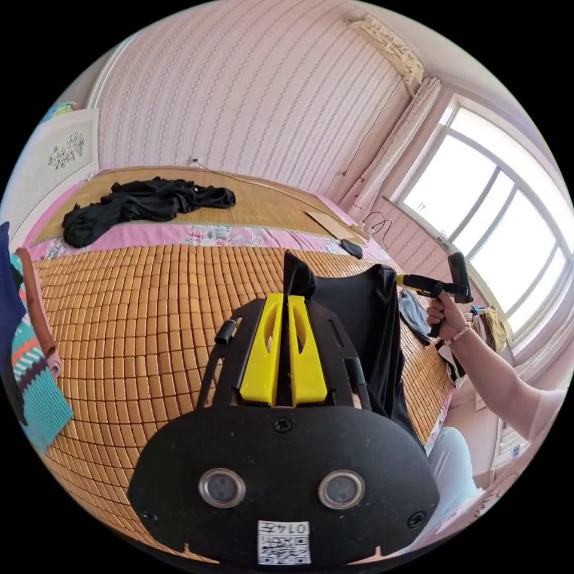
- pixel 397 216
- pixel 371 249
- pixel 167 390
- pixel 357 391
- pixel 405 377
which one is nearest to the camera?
pixel 357 391

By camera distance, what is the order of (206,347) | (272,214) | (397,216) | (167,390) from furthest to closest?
1. (397,216)
2. (272,214)
3. (206,347)
4. (167,390)

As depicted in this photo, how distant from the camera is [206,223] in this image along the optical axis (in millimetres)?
600

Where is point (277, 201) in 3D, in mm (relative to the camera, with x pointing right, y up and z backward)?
(-80, 616, -1042)

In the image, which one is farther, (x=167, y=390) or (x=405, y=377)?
(x=405, y=377)

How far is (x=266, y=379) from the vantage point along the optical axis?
66mm

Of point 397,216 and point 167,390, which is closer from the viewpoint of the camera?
point 167,390

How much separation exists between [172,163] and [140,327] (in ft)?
4.720

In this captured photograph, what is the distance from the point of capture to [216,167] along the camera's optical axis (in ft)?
3.704

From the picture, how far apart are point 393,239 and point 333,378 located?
216.4 centimetres

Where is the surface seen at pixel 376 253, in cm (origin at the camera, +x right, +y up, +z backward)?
(68.5, 31.2, -119.6)

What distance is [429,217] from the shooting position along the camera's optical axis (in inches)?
58.09

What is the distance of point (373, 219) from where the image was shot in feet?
6.154

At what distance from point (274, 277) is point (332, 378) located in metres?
0.492

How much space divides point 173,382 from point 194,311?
0.168 meters

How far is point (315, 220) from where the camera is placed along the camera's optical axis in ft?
3.480

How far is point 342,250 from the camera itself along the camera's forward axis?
0.927 meters

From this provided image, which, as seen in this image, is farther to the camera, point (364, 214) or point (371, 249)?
point (364, 214)

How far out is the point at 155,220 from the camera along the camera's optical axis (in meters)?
0.486

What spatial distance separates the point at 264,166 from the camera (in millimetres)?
1305

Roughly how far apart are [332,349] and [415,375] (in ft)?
2.274

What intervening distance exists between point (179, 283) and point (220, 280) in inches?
4.59

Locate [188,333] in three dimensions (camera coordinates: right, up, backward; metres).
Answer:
(-0.216, -0.086, -0.317)
